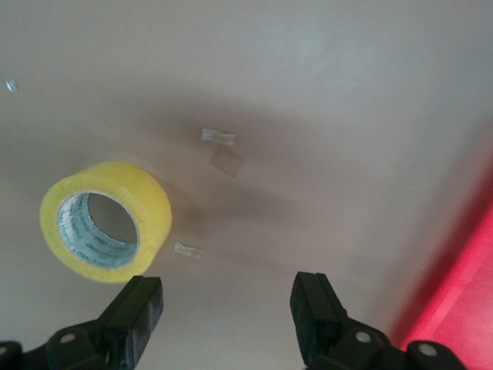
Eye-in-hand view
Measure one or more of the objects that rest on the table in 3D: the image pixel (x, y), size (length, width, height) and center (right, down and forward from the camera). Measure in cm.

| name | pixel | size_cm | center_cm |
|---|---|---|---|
| yellow tape roll | [68, 228] | [10.6, 10.5, 5.1] | [-13.0, 3.4, 28.8] |

